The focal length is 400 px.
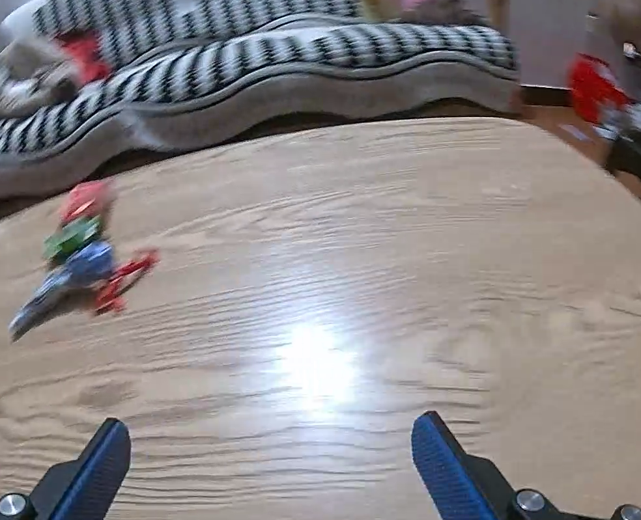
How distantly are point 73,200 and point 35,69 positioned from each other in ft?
3.247

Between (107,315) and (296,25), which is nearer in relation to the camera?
(107,315)

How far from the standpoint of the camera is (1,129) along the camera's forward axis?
873mm

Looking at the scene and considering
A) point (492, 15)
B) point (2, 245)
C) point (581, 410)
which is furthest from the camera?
point (492, 15)

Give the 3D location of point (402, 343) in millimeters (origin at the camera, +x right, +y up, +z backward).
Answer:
(56, -54, -259)

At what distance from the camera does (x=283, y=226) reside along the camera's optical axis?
1.214 feet

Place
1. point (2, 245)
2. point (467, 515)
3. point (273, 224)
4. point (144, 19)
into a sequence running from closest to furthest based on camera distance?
point (467, 515), point (273, 224), point (2, 245), point (144, 19)

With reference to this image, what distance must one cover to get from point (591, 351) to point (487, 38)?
0.985m

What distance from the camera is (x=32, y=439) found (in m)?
0.216

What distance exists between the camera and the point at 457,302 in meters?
0.282

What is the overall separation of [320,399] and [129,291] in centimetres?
20.2

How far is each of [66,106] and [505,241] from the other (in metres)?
1.081

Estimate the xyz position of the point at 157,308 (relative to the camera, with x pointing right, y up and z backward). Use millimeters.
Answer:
(-133, -38, -307)

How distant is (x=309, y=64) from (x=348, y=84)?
10.3cm

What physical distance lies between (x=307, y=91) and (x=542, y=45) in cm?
153.7

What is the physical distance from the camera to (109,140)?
85.1 centimetres

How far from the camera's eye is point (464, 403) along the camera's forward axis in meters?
0.221

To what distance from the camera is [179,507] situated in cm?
18.3

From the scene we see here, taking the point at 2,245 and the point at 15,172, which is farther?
the point at 15,172

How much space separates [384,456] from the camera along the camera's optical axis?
0.660ft

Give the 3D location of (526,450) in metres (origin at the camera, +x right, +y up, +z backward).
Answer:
(0.124, -0.104, -0.192)

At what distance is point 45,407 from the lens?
238mm

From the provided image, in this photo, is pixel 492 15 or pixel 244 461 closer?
pixel 244 461
